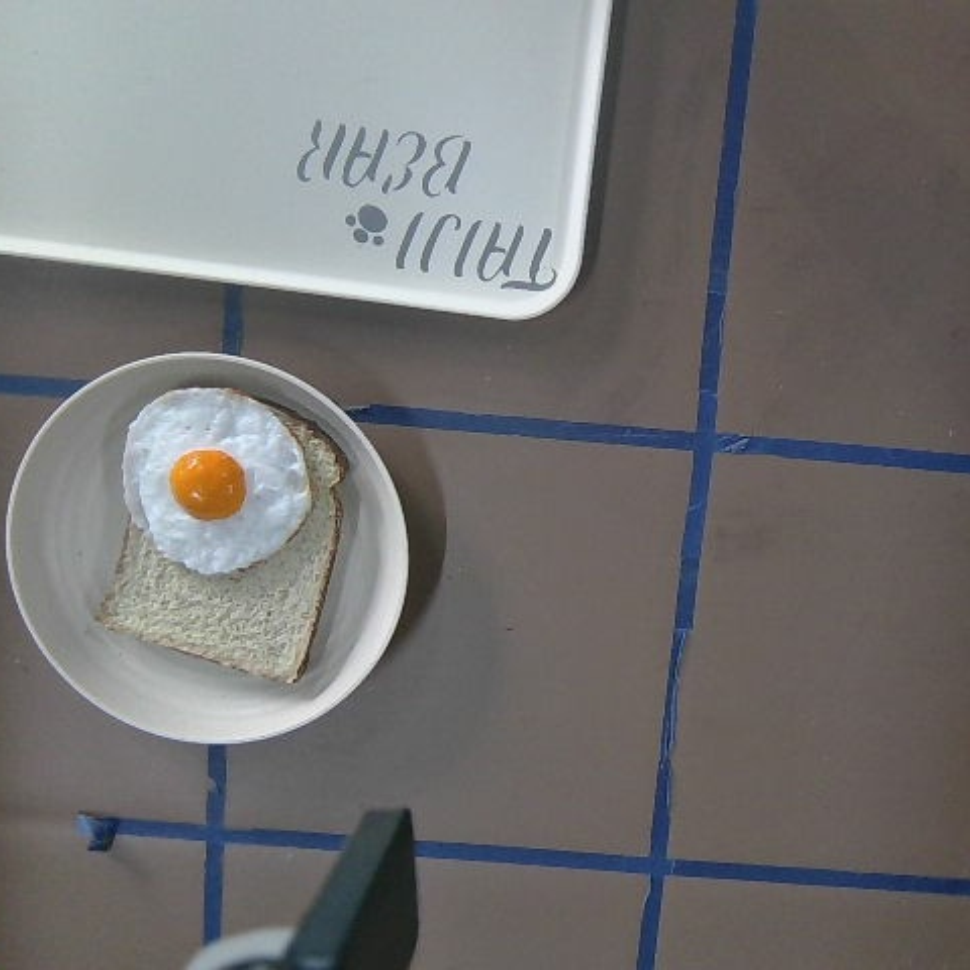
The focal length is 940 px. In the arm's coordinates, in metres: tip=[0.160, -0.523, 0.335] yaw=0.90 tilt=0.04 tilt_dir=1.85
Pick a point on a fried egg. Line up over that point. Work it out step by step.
Fried egg: at (213, 465)
Going straight down, the gripper lands at: (635, 543)
Error right in the image ≈ -0.204 m
Error up in the image ≈ 0.048 m
Image right, in the arm's axes = (cos(yaw), sin(yaw)) = (cos(0.90), sin(0.90)) = (0.622, 0.783)
Image up, in the arm's axes = (-sin(yaw), cos(yaw)) = (-0.783, 0.622)
Move = error right × image right + error up × image up = -0.204 × (0.622, 0.783) + 0.048 × (-0.783, 0.622) = (-0.164, -0.130) m
Target = tip + move = (0.160, -0.523) + (-0.164, -0.130) = (-0.004, -0.653) m
Length of the move = √((-0.164)² + (-0.130)²) = 0.209 m
Lined up before moving (within 0.02 m)? 0.209 ≥ 0.02, so no
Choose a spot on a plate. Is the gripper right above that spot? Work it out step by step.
Plate: at (65, 520)
Going straight down, the gripper lands at: (635, 543)
Error right in the image ≈ -0.292 m
Error up in the image ≈ 0.020 m
Image right, in the arm's axes = (cos(yaw), sin(yaw)) = (cos(0.90), sin(0.90)) = (0.622, 0.783)
Image up, in the arm's axes = (-sin(yaw), cos(yaw)) = (-0.783, 0.622)
Move = error right × image right + error up × image up = -0.292 × (0.622, 0.783) + 0.020 × (-0.783, 0.622) = (-0.197, -0.216) m
Target = tip + move = (0.160, -0.523) + (-0.197, -0.216) = (-0.037, -0.739) m
Length of the move = √((-0.197)² + (-0.216)²) = 0.292 m
Lined up (within 0.02 m)? 0.292 ≥ 0.02, so no
